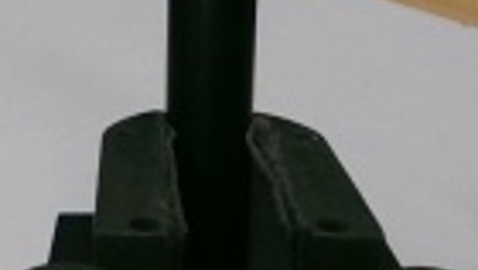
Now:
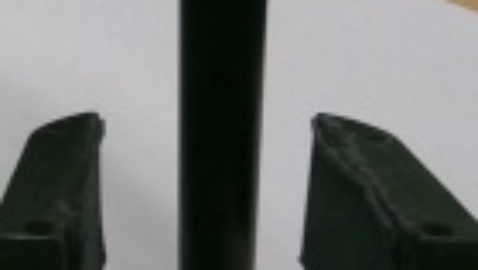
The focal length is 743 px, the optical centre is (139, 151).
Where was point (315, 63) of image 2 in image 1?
[101, 20]
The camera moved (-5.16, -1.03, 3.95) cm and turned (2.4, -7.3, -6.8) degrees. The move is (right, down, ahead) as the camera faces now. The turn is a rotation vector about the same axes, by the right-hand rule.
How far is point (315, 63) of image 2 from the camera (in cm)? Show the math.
In image 1: (101, 20)
Lens distortion: small
Corrected for the turn = (101, 20) rotated by (-2.4, 7.3, 6.8) degrees = (209, 54)
Disparity in x = 209 - 315 = -106 px
Pixels from centre = 209 - 139 = 70 px
Depth = (focal length × move right - pixels from centre × move ahead) / disparity = (743 × (-5.16) - 70 × 3.95) / (-106) = (-3833.88 - 276.5) / (-106) = -4110.38 / (-106) = 38.8 cm
